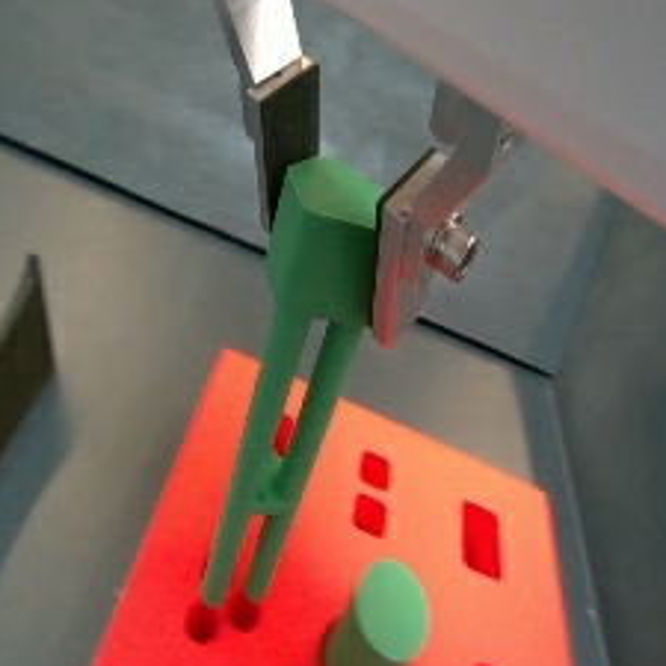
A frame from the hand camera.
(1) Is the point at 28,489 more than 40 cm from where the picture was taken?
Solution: No.
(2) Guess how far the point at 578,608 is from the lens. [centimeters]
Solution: Around 32.9 cm.
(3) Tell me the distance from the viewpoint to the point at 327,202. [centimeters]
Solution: Around 12.7 cm.
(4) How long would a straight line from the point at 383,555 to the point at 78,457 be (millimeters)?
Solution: Around 198 mm.
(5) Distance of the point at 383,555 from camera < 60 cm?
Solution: Yes.
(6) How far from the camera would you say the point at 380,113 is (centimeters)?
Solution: Around 46.5 cm.
